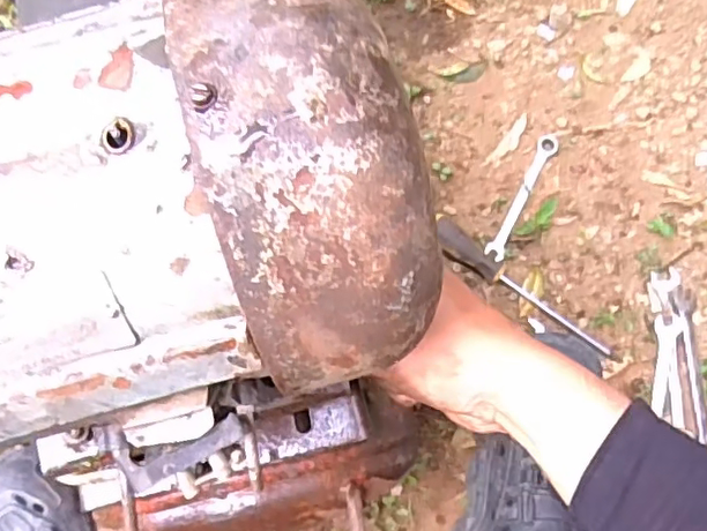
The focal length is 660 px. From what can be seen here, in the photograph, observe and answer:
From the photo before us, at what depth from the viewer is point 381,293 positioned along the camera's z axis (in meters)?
0.221

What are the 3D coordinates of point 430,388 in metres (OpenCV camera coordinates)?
(0.039, 0.063, 0.340)

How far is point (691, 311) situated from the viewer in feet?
2.256

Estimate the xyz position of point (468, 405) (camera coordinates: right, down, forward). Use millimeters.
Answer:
(59, 73, 343)

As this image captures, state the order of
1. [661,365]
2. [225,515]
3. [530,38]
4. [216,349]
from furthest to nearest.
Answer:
[530,38]
[661,365]
[225,515]
[216,349]

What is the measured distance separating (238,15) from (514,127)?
56.7 centimetres

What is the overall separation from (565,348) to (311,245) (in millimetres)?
466

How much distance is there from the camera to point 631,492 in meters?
0.289

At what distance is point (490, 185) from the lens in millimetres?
723

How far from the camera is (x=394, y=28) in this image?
752 mm

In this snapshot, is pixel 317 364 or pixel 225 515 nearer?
pixel 317 364

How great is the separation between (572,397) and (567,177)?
1.481 ft

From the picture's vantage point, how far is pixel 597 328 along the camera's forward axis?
691 millimetres

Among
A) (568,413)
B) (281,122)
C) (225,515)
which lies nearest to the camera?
(281,122)

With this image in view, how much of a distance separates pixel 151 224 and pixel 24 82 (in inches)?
2.61

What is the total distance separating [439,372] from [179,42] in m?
0.204

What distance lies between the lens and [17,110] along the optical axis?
214 millimetres

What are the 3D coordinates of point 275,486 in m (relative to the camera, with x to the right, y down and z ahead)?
(-0.046, 0.130, 0.390)

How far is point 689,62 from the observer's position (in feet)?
2.395

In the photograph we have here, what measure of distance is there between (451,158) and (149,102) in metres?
0.548

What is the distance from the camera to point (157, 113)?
210mm

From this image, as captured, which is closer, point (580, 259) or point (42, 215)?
point (42, 215)

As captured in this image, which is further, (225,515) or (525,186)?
(525,186)
